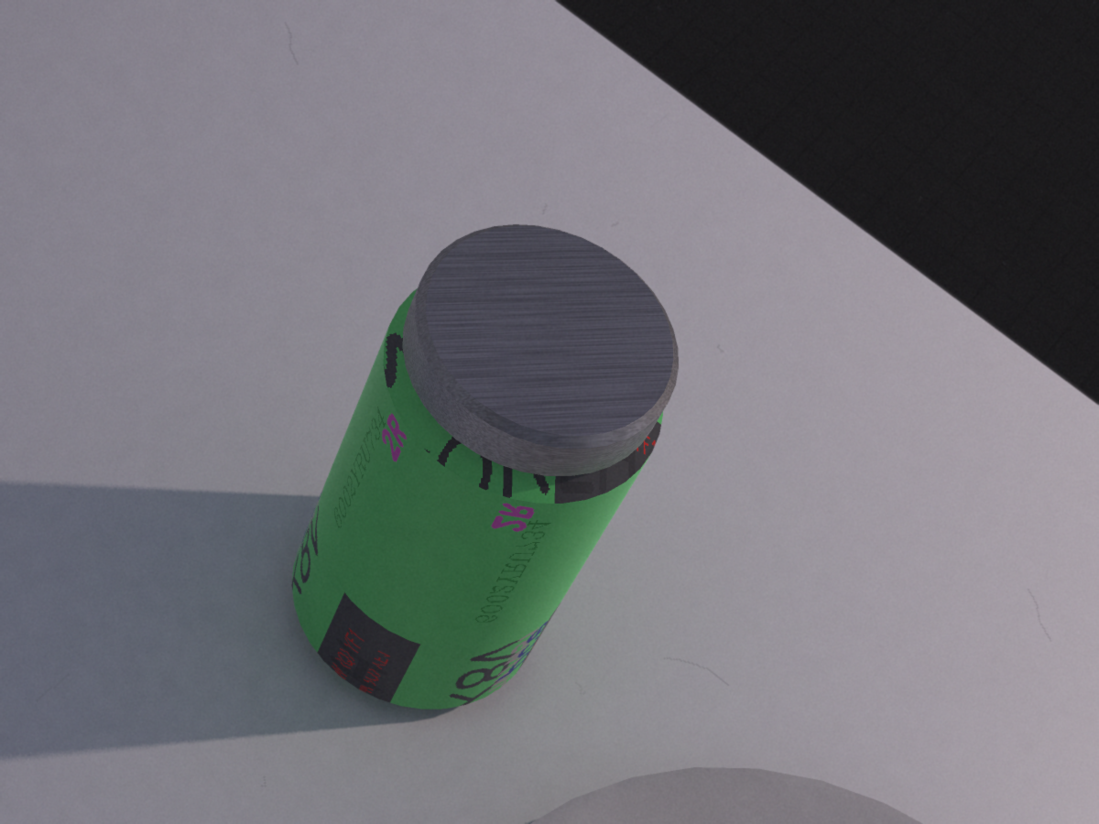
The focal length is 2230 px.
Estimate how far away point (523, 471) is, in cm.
48.2
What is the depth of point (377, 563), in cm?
52.4
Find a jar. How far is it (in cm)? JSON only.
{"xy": [483, 463], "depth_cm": 48.5}
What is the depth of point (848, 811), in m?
0.57
